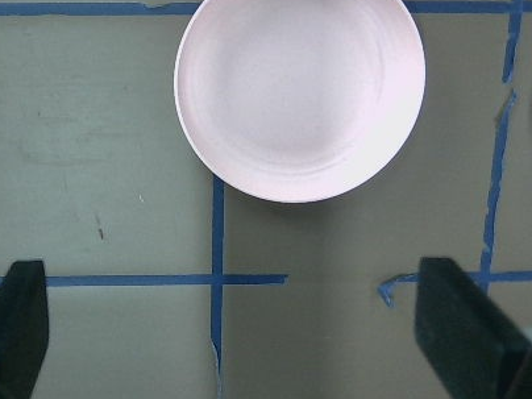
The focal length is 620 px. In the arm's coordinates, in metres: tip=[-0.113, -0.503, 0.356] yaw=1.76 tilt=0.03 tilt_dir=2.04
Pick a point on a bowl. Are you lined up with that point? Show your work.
Bowl: at (299, 62)
Spot straight below the gripper: (196, 89)
Offset right in the picture ≈ 0.084 m
Offset up in the picture ≈ 0.019 m
Picture right, in the arm's axes = (cos(yaw), sin(yaw)) = (cos(1.76), sin(1.76)) = (-0.188, 0.982)
Picture up, in the arm's axes = (-sin(yaw), cos(yaw)) = (-0.982, -0.188)
Move = offset right × picture right + offset up × picture up = 0.084 × (-0.188, 0.982) + 0.019 × (-0.982, -0.188) = (-0.034, 0.079) m
Goal = tip + move = (-0.113, -0.503) + (-0.034, 0.079) = (-0.147, -0.424) m
Length of the move = √((-0.034)² + 0.079²) = 0.086 m
Lined up (within 0.02 m)? 0.086 ≥ 0.02, so no
